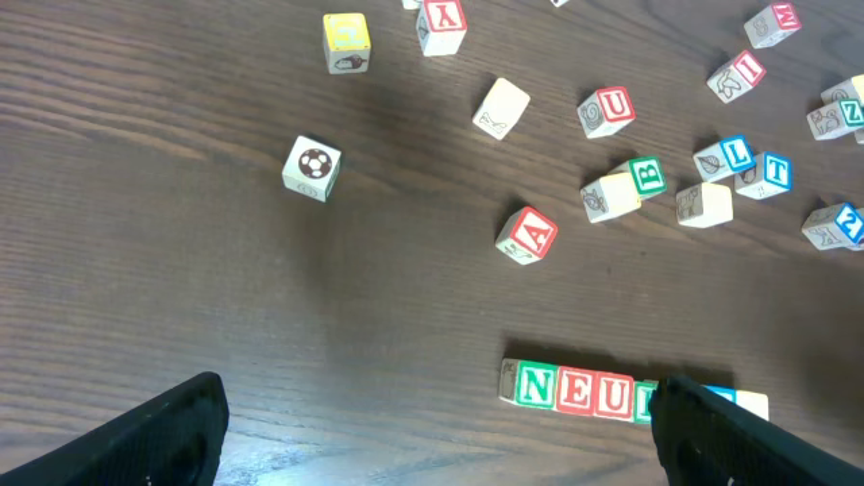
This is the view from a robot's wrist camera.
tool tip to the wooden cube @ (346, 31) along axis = 28.0 cm
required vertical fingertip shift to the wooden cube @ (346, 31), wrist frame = 7.1 cm up
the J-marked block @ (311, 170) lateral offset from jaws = 8.1 cm left
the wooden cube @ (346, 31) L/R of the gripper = left
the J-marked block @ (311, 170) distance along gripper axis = 20.9 cm
